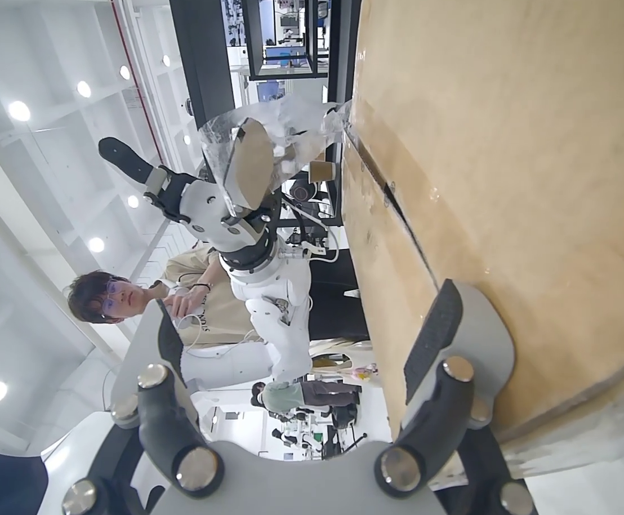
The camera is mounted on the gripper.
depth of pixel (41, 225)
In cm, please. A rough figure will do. About 315 cm.
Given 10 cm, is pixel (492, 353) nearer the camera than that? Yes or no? Yes.
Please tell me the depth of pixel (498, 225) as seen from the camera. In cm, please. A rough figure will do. About 8 cm.
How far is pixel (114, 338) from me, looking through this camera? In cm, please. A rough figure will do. About 385 cm.
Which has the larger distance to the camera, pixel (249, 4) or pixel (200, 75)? Pixel (249, 4).
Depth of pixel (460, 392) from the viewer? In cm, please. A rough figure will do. About 7 cm.
